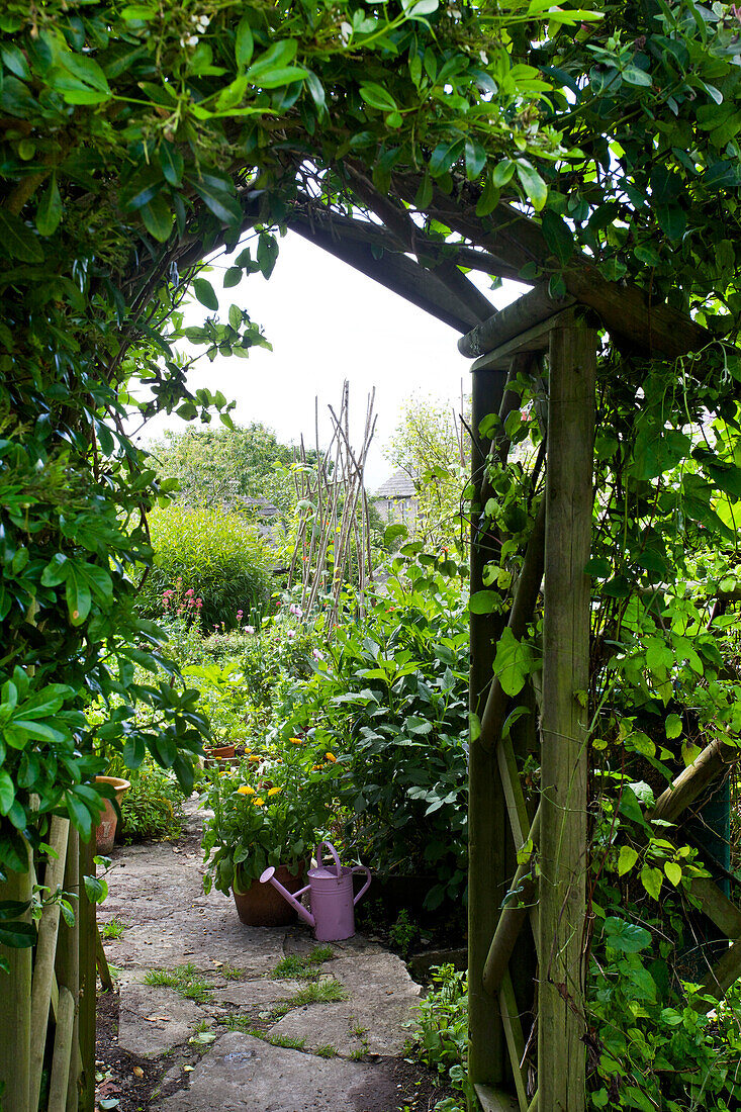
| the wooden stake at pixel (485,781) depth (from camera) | 2.85 meters |
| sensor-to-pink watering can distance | 3.94 meters |
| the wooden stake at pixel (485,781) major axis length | 1.94 meters |
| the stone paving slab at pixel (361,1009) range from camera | 3.47 meters |
